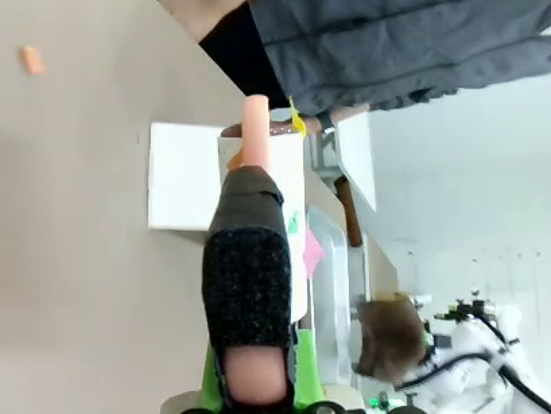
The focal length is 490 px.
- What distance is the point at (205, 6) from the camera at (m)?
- ~0.641 m
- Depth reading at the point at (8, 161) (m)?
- ~0.276 m
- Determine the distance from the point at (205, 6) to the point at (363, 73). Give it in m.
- ~0.259 m
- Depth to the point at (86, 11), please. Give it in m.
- ~0.360 m
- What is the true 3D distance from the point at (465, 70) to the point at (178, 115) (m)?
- ~0.496 m
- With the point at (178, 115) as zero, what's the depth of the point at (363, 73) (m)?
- ~0.238 m
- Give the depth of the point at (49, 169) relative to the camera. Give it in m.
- ~0.310 m
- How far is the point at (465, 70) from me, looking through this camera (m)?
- ~0.737 m
